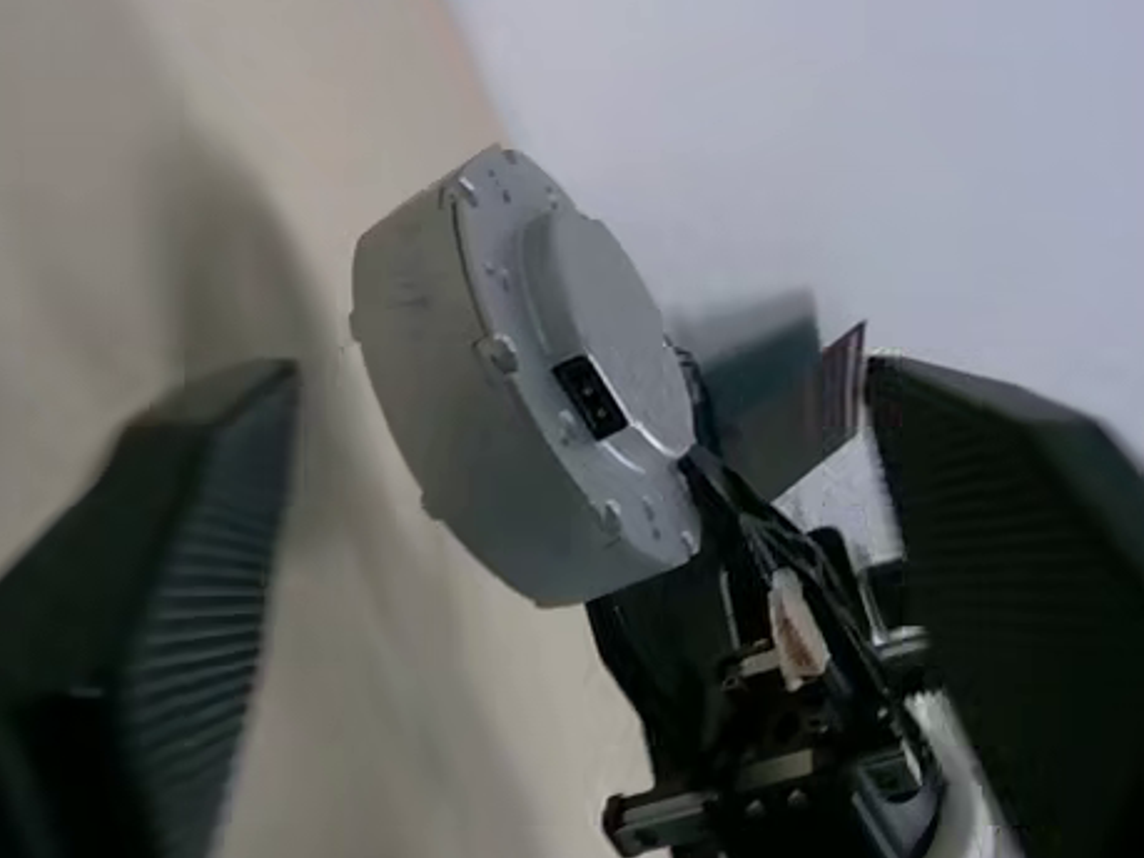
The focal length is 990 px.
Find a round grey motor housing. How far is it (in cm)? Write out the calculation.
Location: (529, 380)
Endpoints: (448, 178), (613, 590)
Size in pixels = √((613 − 448)² + (590 − 178)²) = 444 px
Physical size ≈ 7.7 cm
Depth = focal length × physical size ÷ size in pixels = 990 × 7.7 ÷ 444 = 17.2 cm
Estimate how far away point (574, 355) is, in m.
0.17
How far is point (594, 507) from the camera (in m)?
0.16
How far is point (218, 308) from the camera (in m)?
0.24
